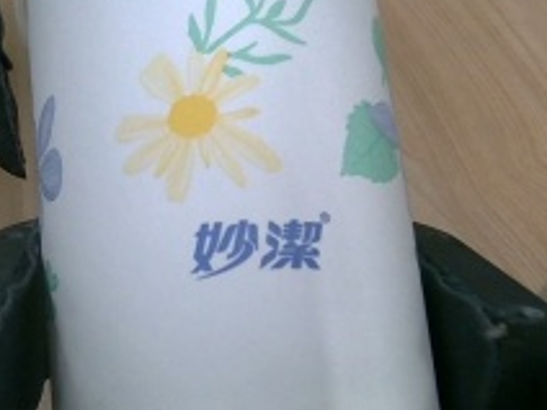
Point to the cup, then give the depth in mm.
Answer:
[230,202], 73 mm

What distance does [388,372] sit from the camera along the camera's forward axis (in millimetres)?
75

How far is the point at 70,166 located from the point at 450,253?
5.9 centimetres

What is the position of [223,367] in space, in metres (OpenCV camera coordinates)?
(-0.006, 0.020, 0.068)

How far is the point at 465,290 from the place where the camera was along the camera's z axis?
8.2 cm

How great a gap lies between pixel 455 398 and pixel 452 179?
0.604 ft

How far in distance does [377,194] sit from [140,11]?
0.042 meters

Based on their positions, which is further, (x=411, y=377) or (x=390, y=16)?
(x=390, y=16)

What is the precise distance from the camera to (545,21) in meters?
0.321

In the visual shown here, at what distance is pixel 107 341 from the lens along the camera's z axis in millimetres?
71

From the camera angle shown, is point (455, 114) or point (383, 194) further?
point (455, 114)

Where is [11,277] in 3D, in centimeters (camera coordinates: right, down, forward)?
(-3.6, 1.0, 7.2)

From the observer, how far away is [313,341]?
0.235 feet

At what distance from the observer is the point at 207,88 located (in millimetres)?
76

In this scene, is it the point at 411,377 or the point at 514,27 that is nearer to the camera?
the point at 411,377

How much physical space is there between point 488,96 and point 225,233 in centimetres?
24.5

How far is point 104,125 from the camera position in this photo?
7.6cm

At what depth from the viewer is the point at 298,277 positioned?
0.073 metres
